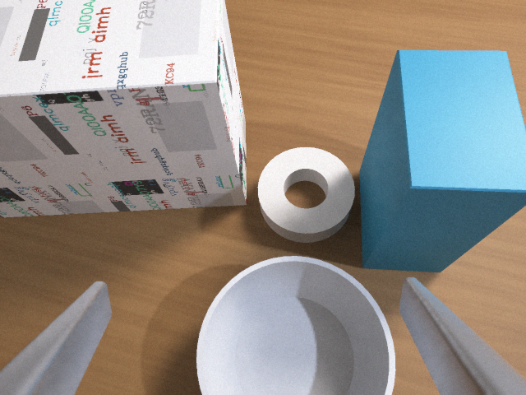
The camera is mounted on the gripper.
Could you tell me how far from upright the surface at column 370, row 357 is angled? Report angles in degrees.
20°

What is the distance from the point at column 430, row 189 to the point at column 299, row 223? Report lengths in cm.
11.9 centimeters

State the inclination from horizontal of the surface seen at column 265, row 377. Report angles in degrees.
0°

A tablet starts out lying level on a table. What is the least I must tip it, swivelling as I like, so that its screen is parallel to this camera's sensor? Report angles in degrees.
26°

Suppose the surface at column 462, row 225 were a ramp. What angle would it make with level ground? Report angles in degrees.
90°

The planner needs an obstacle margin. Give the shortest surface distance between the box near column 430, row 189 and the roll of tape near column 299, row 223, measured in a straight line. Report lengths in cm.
0.7 centimeters

